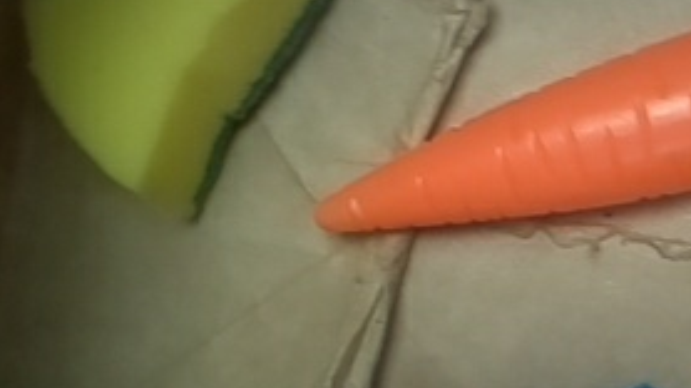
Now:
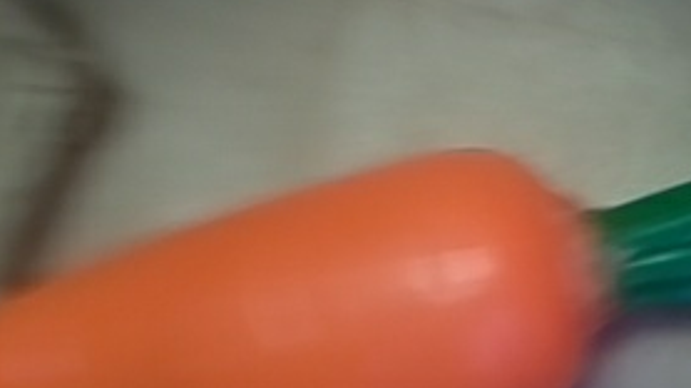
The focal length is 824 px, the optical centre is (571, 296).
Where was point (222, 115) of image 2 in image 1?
[564, 27]
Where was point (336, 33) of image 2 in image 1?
out of view
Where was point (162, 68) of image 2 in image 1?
out of view
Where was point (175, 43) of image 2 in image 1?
out of view
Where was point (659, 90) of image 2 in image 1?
out of view
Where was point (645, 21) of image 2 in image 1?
out of view
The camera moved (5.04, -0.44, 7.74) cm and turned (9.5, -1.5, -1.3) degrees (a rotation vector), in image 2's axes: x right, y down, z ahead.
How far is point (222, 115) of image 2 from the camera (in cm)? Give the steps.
Match in image 1: (564, 27)
Lens distortion: small
Without the rotation = (564, 27) rotated by (-9.5, 1.5, 1.3) degrees = (590, 172)
Shift in x = 590 - 222 = 368 px
Pixels from centre = 590 - 571 = 19 px
Depth = (focal length · move right - pixels from centre · move ahead) / shift = (824 · 5.04 - 19 · 7.74) / 368 = (4152.96 - 147.06) / 368 = 4005.9 / 368 = 10.9 cm
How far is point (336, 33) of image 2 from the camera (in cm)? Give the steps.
Match in image 1: out of view, so can't triangulate
Estimated depth ≈ 10.7 cm
